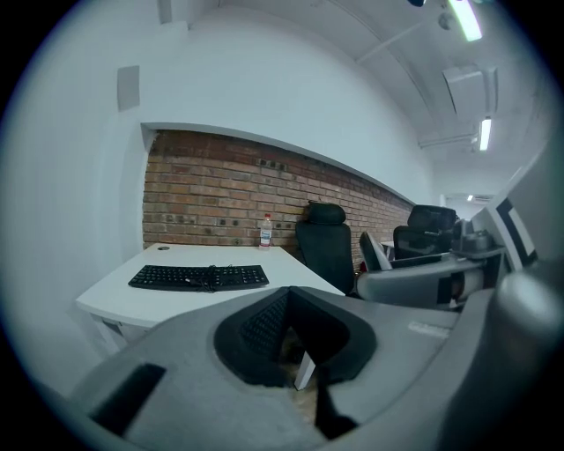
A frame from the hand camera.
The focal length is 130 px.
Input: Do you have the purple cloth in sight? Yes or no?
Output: No
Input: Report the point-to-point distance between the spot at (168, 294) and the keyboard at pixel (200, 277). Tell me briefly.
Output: They're about 10.8 centimeters apart.
